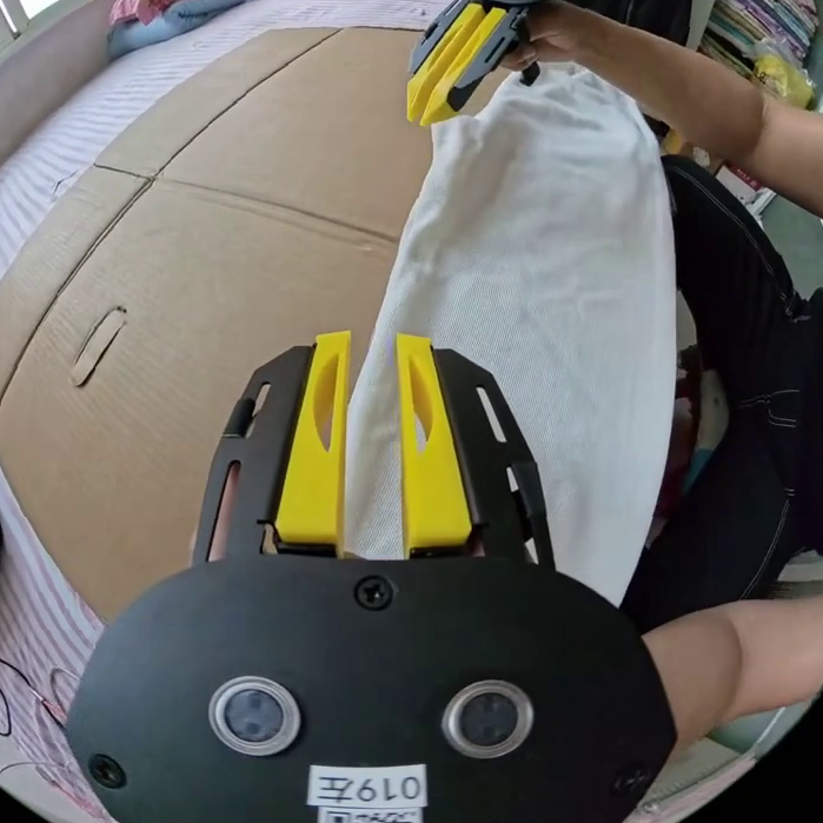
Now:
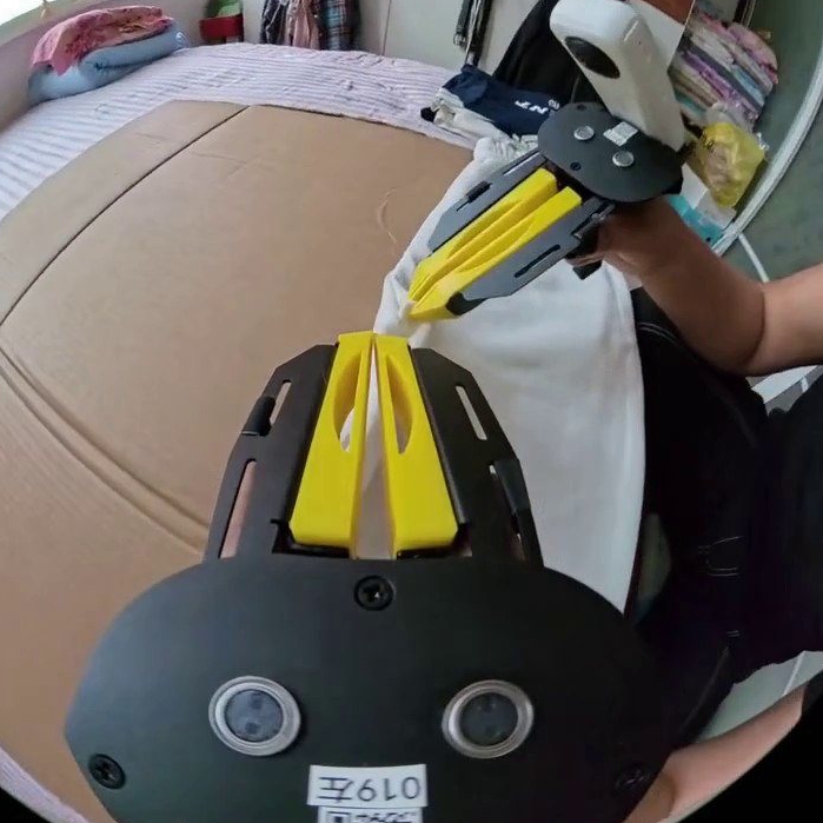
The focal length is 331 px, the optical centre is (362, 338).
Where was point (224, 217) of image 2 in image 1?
[343, 86]
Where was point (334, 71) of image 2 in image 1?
[406, 2]
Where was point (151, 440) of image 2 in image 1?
[308, 193]
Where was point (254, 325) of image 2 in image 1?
[380, 134]
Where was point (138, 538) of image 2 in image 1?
[295, 248]
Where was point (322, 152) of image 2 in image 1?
[410, 50]
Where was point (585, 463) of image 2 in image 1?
[632, 230]
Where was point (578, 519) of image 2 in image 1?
[632, 268]
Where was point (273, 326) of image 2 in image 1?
[394, 134]
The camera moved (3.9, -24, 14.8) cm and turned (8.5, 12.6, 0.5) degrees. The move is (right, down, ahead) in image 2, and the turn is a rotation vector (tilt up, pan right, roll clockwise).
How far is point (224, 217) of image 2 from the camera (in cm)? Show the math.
Same point in image 1: (343, 86)
Lens distortion: too large to triangulate
Depth ~ 46.1 cm
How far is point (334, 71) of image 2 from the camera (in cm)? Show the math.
Same point in image 1: (406, 2)
Lens distortion: too large to triangulate
Depth ~ 95.5 cm
